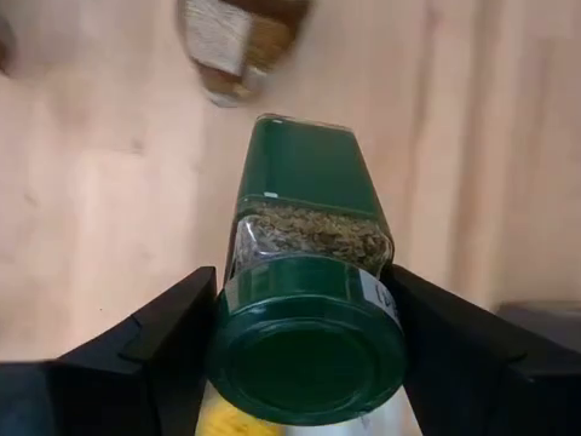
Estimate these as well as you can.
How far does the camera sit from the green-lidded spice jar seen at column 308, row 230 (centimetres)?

Close to 9.7 cm.

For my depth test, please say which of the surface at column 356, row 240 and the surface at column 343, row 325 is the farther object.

The surface at column 356, row 240, I'd say.

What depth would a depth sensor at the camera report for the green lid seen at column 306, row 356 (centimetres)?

Roughly 8.1 cm.

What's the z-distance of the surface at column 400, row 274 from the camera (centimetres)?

Looks like 10.1 cm.

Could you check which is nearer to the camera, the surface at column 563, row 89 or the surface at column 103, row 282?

The surface at column 103, row 282 sits closer.

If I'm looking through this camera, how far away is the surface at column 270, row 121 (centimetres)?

I'd estimate 15.8 cm.

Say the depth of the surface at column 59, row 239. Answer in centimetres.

The camera is 31.2 cm from the surface at column 59, row 239.

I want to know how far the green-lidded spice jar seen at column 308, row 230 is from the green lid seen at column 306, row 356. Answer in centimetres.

3.0 cm

